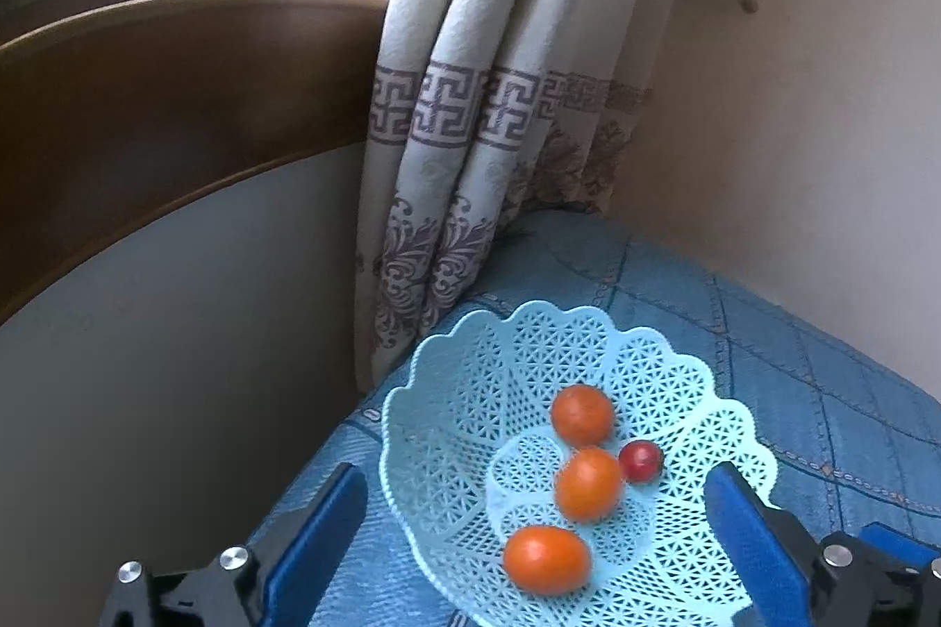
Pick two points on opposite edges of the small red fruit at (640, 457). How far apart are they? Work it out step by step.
Real span: about 2.7 cm
Edge pixels: (640, 440), (640, 484)
Span in the image = 484 - 440 = 44 px
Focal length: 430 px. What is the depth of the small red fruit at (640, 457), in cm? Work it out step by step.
Distance = focal length * real span / span in the image = 430 * 2.7 / 44 = 26.4 cm
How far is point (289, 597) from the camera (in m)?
0.06
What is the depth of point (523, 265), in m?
0.38
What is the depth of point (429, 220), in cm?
25.5
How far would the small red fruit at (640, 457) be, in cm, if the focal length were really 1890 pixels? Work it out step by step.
Distance = focal length * real span / span in the image = 1890 * 2.7 / 44 = 116.0 cm
